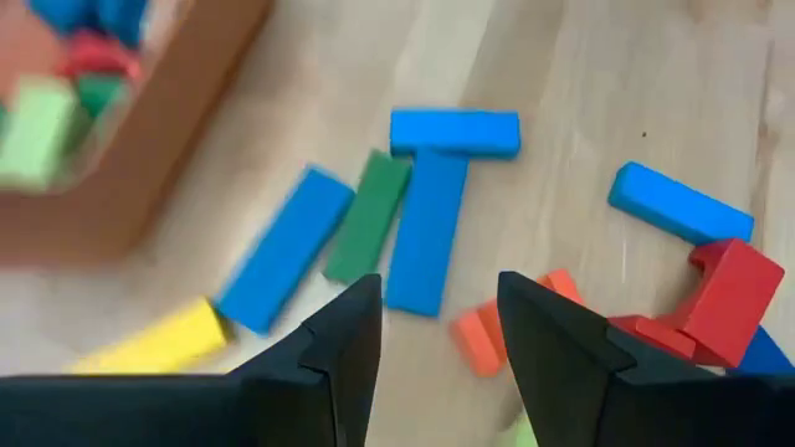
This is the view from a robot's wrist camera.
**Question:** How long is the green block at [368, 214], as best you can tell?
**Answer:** It measures roughly 0.076 m.

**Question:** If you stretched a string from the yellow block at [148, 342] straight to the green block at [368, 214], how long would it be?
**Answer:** About 0.127 m.

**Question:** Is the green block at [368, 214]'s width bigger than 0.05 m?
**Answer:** no

